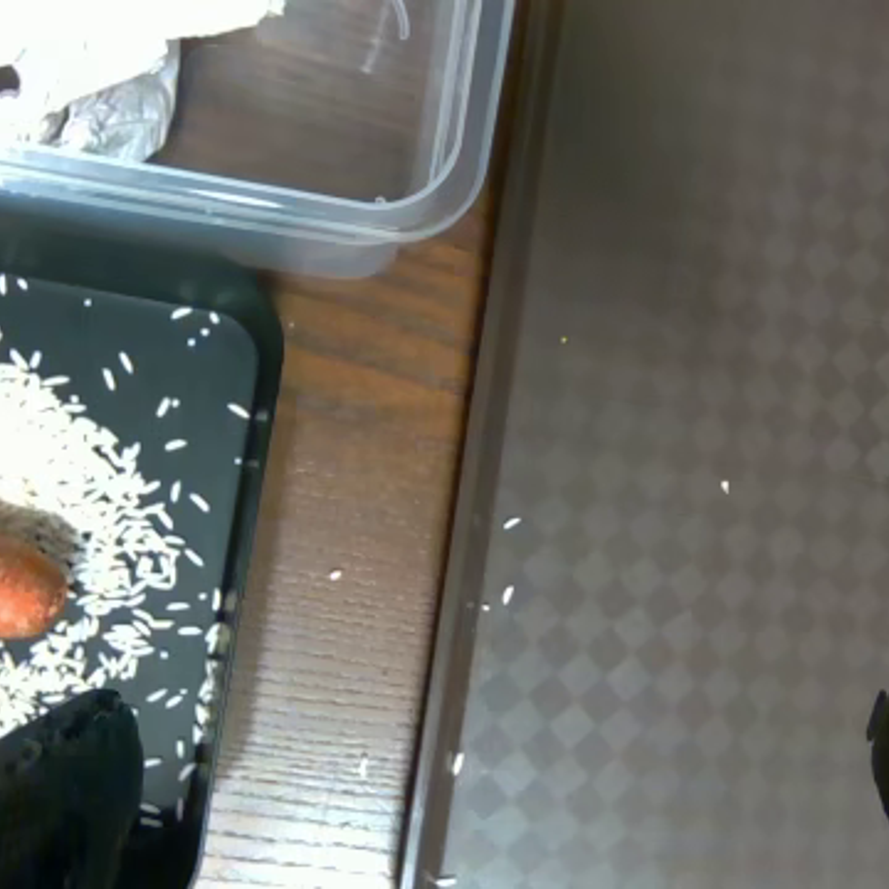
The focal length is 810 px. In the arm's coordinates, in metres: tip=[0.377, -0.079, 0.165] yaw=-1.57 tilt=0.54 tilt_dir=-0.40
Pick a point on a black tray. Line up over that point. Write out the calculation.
Black tray: at (102, 297)
Spot straight below the gripper: (376, 566)
Offset right in the image ≈ -0.086 m
Offset up in the image ≈ 0.083 m
Image right, in the arm's axes = (cos(yaw), sin(yaw)) = (cos(-1.57), sin(-1.57)) = (0.001, -1.000)
Image up, in the arm's axes = (-sin(yaw), cos(yaw)) = (1.000, 0.001)
Move = offset right · image right + offset up · image up = -0.086 · (0.001, -1.000) + 0.083 · (1.000, 0.001) = (0.083, 0.086) m
Goal = tip + move = (0.377, -0.079) + (0.083, 0.086) = (0.460, 0.007) m
Length of the move = √(0.083² + 0.086²) = 0.120 m
Lined up to begin with (within 0.02 m)? 0.120 ≥ 0.02, so no
